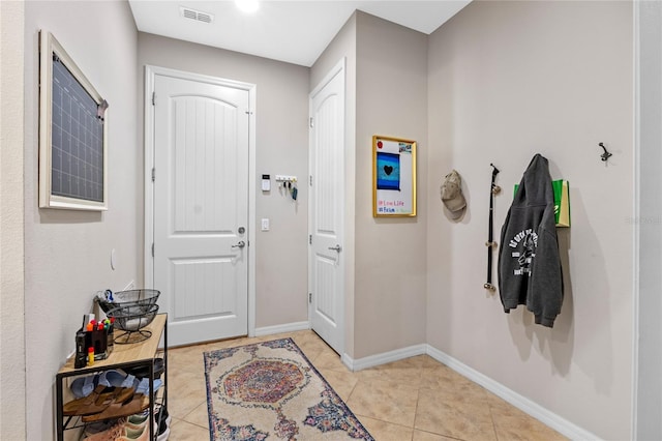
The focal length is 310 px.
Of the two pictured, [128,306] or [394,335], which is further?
[394,335]

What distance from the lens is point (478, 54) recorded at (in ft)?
7.36

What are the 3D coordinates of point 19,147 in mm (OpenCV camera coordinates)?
(-930, -217, 930)

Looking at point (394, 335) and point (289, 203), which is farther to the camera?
point (289, 203)

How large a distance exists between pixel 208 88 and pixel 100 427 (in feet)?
8.72

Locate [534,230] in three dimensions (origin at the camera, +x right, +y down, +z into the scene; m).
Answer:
(1.15, 0.06, 1.76)

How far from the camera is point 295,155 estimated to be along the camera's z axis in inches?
128

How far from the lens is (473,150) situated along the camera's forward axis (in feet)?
7.49

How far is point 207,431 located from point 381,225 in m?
1.75

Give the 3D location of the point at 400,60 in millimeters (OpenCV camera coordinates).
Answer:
(580, -1327, 2590)

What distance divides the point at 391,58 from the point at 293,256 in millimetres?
2043

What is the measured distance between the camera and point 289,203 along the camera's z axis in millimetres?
3234

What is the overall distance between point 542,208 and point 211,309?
275 cm

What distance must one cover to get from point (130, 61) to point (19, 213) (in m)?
2.05

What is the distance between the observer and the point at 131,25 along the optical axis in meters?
2.47

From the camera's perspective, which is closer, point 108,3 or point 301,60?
point 108,3

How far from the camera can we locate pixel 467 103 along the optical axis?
2328mm

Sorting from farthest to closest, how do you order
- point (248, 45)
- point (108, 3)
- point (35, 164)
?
point (248, 45)
point (108, 3)
point (35, 164)

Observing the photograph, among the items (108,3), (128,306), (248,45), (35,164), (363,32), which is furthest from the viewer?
(248,45)

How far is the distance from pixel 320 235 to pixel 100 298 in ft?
6.08

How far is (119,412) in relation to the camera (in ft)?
4.12

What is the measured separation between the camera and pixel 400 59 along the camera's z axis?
2.59 meters

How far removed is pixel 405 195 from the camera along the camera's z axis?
261 cm
